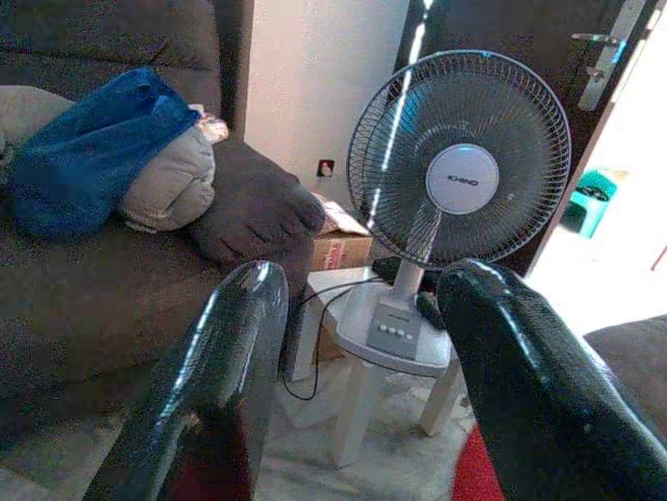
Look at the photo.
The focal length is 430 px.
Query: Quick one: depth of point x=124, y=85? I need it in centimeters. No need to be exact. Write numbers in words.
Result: eighty-one centimetres
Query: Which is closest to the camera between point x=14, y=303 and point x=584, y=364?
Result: point x=584, y=364
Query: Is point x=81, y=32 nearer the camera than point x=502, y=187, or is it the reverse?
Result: point x=502, y=187
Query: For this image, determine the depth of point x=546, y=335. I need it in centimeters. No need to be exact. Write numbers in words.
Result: seven centimetres
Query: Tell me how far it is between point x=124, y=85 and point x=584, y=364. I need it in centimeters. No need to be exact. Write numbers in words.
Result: ninety-four centimetres
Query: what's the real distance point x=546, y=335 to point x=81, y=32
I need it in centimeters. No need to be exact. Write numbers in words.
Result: one hundred twenty-five centimetres
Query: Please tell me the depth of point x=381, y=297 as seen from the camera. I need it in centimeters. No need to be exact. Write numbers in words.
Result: ninety-one centimetres
